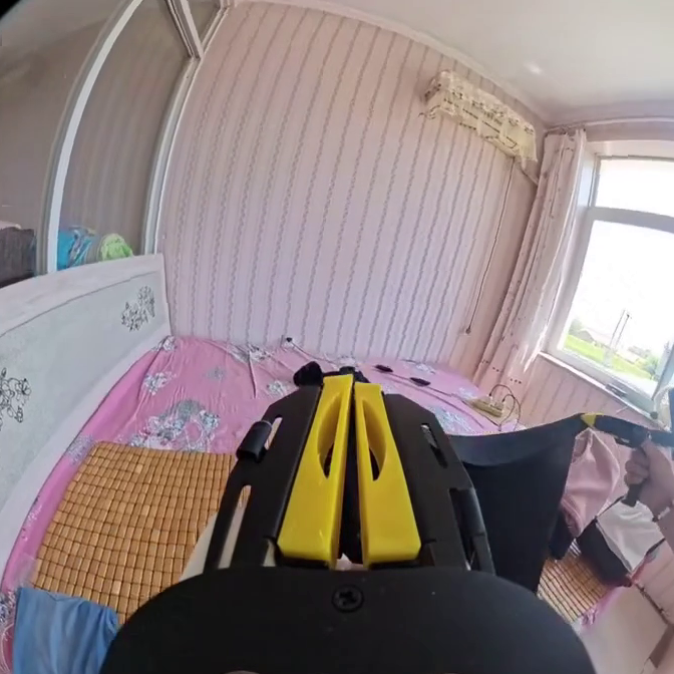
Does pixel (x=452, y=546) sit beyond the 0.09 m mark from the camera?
No
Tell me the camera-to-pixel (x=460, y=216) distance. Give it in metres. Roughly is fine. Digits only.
2.1
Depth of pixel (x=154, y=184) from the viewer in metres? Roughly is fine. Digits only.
1.5
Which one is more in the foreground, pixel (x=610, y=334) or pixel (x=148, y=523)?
pixel (x=148, y=523)
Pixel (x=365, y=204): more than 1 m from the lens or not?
Yes
